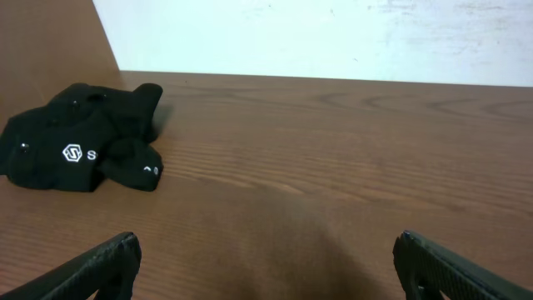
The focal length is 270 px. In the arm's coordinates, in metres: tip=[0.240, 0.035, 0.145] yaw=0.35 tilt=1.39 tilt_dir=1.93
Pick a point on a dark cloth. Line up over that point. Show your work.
Dark cloth: pixel (75, 142)
Where the gripper would land: below the image
Gap right in the image ≈ -0.251 m
Gap up in the image ≈ 0.223 m
Image right, in the arm's axes = (cos(yaw), sin(yaw)) = (cos(0.35), sin(0.35)) = (0.939, 0.343)
Image up, in the arm's axes = (-sin(yaw), cos(yaw)) = (-0.343, 0.939)
Move = gap right * image right + gap up * image up = -0.251 * (0.939, 0.343) + 0.223 * (-0.343, 0.939) = (-0.312, 0.123) m
Target = tip + move = (0.240, 0.035) + (-0.312, 0.123) = (-0.072, 0.158) m
Distance to move = sqrt((-0.312)^2 + 0.123^2) = 0.335 m
Lined up already (within 0.02 m)? 0.335 >= 0.02, so no
